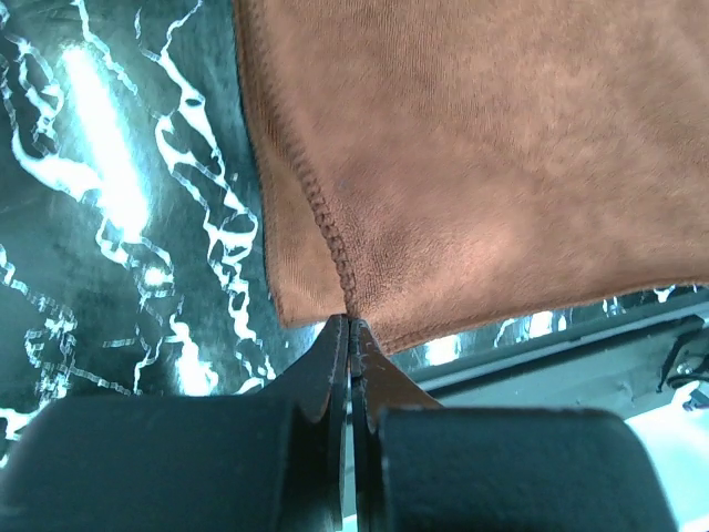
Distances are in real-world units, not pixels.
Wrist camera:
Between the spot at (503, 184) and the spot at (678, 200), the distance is 5 inches.
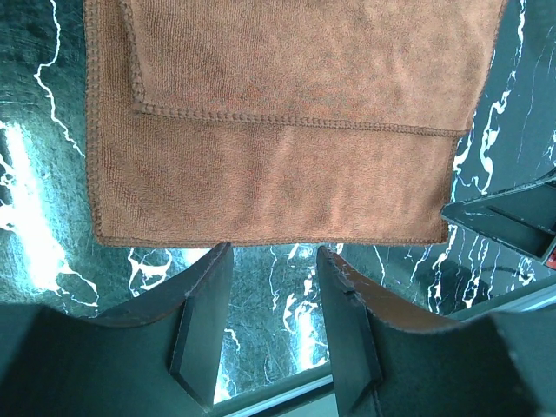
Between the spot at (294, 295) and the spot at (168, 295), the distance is 8 inches.
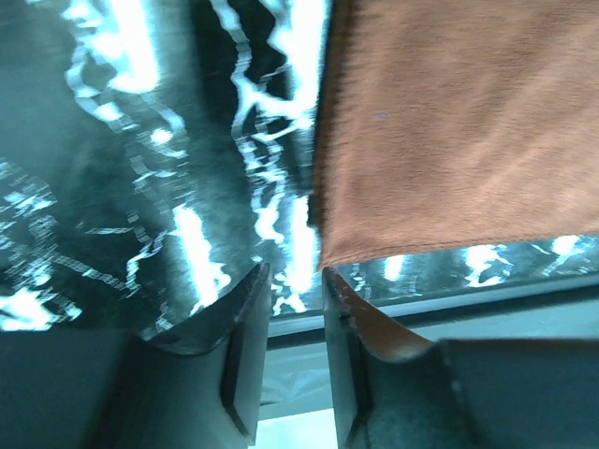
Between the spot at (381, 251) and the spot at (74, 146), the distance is 6 inches.
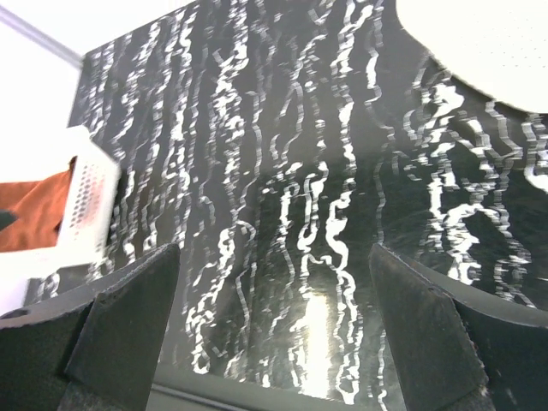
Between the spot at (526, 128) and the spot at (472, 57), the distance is 4 inches.
